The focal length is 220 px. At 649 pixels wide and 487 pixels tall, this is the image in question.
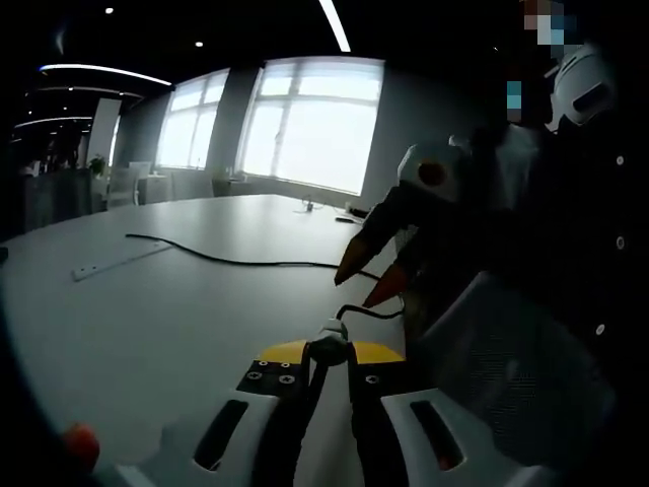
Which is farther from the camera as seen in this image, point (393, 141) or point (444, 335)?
point (393, 141)

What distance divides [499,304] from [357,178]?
232.0 centimetres

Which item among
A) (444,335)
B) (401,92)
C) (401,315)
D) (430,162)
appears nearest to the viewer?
(430,162)

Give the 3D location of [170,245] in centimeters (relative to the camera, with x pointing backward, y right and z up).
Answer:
(-46.6, -42.5, 0.3)

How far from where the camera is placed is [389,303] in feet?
1.428

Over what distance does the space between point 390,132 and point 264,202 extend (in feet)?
5.234

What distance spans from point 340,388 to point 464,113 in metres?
2.689

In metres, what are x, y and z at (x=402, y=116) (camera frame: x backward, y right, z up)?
(-1.962, 0.807, 1.432)

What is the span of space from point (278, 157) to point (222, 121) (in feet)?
4.174

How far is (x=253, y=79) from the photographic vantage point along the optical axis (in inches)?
92.36

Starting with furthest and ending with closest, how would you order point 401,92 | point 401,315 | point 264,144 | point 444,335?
point 264,144 → point 401,92 → point 401,315 → point 444,335

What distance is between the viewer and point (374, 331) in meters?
0.339

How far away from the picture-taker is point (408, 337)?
12.78 inches

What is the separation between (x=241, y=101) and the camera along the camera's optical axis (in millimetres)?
2480

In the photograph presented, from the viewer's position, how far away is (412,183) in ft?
0.667

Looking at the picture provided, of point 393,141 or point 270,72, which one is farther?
point 270,72

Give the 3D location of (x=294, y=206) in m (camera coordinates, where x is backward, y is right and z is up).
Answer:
(-1.508, -0.245, 0.283)

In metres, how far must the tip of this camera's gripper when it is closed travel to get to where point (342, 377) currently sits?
0.156

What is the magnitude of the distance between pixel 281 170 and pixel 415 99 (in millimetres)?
1874

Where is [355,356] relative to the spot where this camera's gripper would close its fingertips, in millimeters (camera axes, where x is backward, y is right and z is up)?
(21, 9, 5)

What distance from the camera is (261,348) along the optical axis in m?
0.250

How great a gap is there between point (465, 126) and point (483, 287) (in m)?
2.425

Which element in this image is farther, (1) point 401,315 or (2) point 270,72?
(2) point 270,72

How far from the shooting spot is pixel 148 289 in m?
0.276

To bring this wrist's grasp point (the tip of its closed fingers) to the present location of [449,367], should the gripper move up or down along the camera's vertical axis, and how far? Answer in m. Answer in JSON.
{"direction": "down", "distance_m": 0.096}

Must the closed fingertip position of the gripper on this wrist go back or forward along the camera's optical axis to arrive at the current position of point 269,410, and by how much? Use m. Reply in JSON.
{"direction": "back", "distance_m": 0.064}

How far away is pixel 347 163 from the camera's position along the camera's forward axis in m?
2.346
